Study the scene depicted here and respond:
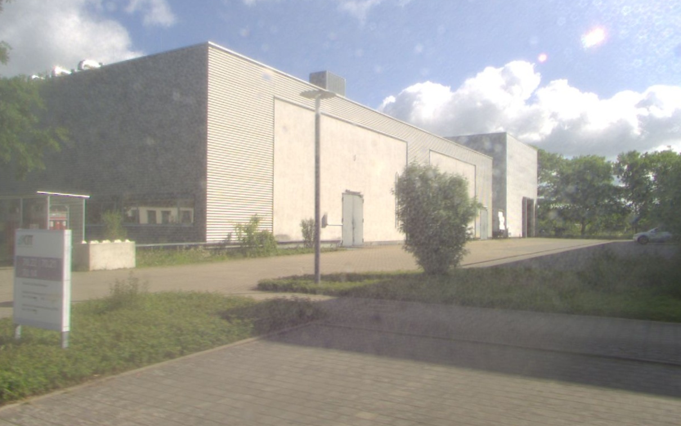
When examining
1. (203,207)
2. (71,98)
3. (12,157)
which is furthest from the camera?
(71,98)

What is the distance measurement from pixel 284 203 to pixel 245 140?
13.4ft

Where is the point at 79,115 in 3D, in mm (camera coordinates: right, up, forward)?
(-13187, 4718, 27673)

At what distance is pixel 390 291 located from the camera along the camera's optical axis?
425 inches

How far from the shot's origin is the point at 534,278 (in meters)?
13.1

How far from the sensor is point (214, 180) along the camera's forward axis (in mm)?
23283

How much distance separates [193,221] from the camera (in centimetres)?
2792

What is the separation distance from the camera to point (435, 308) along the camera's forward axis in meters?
9.61

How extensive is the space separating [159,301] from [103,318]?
1.58 metres

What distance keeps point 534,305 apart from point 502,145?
59387 mm

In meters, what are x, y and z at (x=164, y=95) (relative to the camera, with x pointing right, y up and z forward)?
(-7.89, 5.02, 24.53)

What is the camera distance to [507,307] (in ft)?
31.1

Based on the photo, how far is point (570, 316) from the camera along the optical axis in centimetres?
882

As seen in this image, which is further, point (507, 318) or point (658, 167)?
point (658, 167)

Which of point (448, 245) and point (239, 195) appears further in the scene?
point (239, 195)

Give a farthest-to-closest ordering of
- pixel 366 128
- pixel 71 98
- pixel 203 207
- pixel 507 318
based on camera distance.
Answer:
pixel 366 128
pixel 71 98
pixel 203 207
pixel 507 318

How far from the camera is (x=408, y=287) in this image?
37.4ft

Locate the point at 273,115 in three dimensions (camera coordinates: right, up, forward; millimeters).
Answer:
(-3253, 4593, 26857)

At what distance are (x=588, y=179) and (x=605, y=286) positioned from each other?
75.9 m

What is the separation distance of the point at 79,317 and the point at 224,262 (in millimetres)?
12771

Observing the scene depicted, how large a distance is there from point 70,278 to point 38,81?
41.9ft

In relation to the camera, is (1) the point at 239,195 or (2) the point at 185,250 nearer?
(2) the point at 185,250

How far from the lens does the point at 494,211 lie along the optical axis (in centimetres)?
6120
